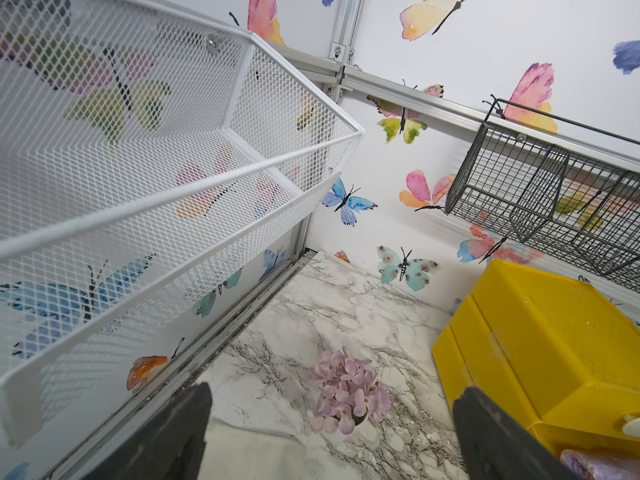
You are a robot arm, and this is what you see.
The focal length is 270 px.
Question: The yellow drawer seen at x=594, y=372 - right of the hand or not?
(A) Yes
(B) No
Answer: A

Question: Along the line the hand is pointing, how far ahead of the fingertips does the yellow drawer seen at x=594, y=372 lie?
(A) 4.9 inches
(B) 1.1 inches
(C) 0.5 inches
(D) 2.3 inches
Answer: A

